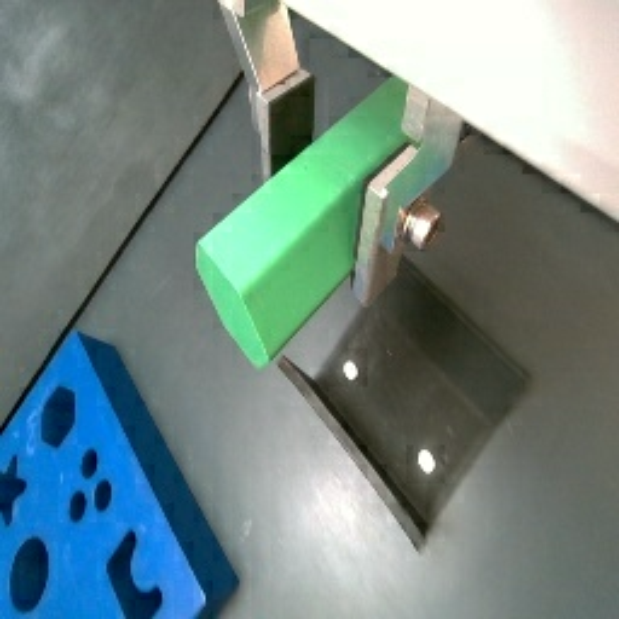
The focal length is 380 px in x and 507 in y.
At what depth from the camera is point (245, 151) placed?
40.6 centimetres

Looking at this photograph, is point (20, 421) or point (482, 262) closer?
point (482, 262)

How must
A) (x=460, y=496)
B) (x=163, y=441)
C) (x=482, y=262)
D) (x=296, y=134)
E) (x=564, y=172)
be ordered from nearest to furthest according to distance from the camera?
(x=564, y=172) < (x=296, y=134) < (x=460, y=496) < (x=482, y=262) < (x=163, y=441)

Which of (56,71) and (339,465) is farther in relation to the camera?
(56,71)

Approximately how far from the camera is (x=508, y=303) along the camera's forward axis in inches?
11.27

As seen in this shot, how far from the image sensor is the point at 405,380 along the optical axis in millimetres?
291

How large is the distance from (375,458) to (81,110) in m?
0.384

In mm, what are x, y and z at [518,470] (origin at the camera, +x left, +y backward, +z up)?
(-150, -259, -82)

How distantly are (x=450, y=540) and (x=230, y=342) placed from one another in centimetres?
21.9

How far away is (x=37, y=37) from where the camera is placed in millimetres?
364

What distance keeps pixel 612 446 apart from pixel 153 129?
0.455 m

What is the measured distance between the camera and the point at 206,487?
1.090 feet

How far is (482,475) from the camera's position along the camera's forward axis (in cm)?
26.6

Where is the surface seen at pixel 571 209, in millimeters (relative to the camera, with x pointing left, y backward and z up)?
(-207, -287, 59)

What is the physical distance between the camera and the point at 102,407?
326mm

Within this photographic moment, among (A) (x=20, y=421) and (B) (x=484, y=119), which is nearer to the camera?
(B) (x=484, y=119)

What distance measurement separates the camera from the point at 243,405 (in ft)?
1.111

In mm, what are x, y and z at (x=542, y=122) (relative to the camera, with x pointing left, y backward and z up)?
(-40, -62, 23)

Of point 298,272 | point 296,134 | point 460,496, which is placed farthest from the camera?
point 460,496

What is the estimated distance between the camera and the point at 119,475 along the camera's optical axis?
30.5 centimetres

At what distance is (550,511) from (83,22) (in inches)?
20.03

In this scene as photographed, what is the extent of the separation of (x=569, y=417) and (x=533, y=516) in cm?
5.7

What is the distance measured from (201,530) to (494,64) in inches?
12.53
